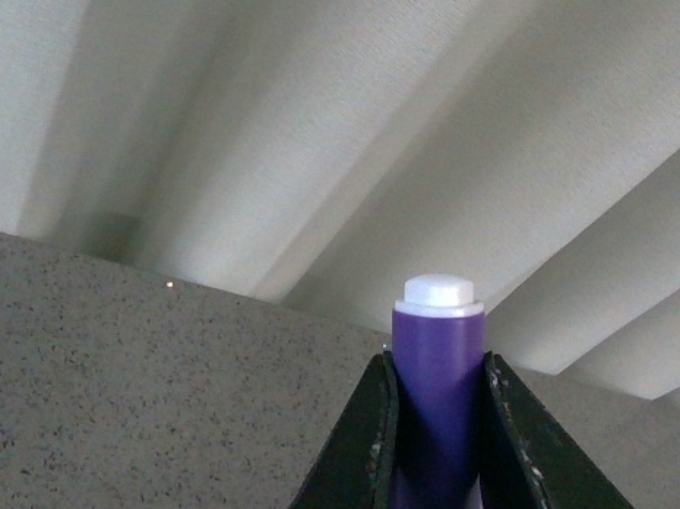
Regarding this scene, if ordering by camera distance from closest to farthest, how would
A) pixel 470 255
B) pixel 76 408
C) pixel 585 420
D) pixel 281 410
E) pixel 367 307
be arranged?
1. pixel 76 408
2. pixel 281 410
3. pixel 470 255
4. pixel 367 307
5. pixel 585 420

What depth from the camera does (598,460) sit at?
1.563ft

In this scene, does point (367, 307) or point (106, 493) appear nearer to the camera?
point (106, 493)

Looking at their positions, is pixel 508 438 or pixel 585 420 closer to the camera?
pixel 508 438

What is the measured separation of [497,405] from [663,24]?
11.20 inches

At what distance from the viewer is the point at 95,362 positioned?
299mm

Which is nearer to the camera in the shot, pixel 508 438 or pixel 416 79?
pixel 508 438

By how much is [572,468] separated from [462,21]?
23.0 cm

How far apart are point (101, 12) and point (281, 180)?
0.12 m

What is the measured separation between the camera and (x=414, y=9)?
0.833 ft

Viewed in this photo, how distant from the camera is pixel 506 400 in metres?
0.08

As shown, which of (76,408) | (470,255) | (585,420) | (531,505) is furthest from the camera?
(585,420)

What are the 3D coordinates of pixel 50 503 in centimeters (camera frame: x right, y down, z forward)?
(-11.9, 10.3, 24.6)

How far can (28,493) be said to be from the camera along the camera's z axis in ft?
0.80

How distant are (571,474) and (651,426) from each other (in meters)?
0.59

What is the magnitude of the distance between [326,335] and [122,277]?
137 millimetres

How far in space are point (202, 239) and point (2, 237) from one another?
10.5 centimetres

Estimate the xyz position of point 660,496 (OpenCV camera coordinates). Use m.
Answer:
(0.280, 0.212, 0.488)

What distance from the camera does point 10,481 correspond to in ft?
0.80

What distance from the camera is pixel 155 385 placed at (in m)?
0.31

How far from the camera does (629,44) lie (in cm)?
29.6

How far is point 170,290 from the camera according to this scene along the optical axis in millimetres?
356

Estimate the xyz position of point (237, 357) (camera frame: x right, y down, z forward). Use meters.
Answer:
(-0.060, 0.061, 0.348)
